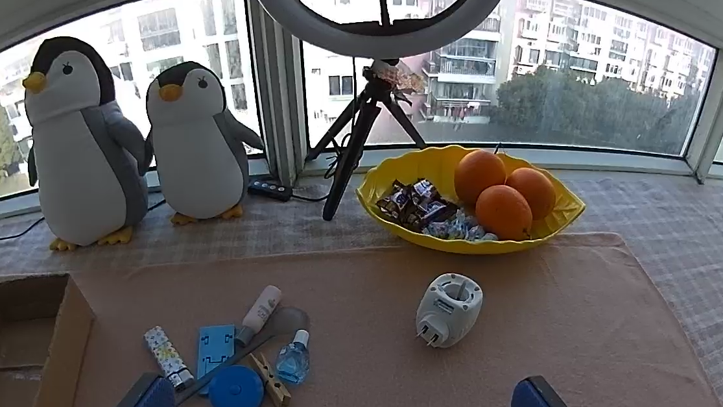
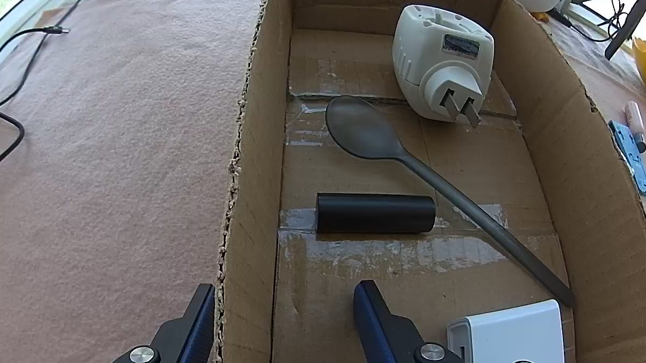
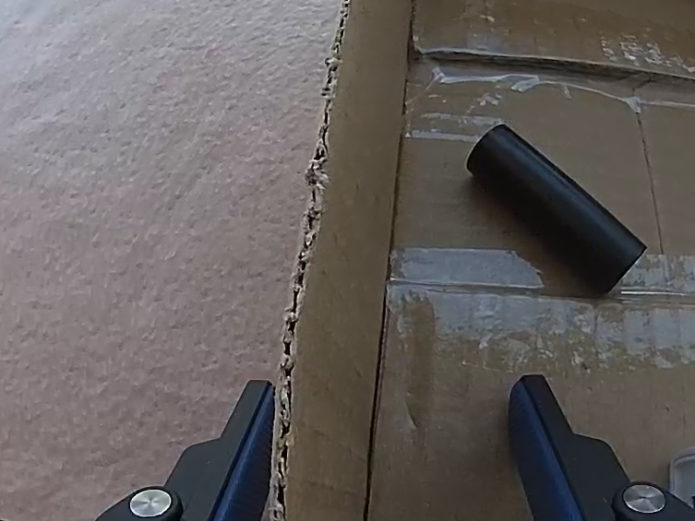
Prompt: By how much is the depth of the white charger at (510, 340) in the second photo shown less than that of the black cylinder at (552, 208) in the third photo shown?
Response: 4.6 centimeters

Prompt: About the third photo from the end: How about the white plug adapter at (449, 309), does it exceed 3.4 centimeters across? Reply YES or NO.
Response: YES

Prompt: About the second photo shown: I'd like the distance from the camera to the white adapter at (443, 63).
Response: 13.7 centimeters

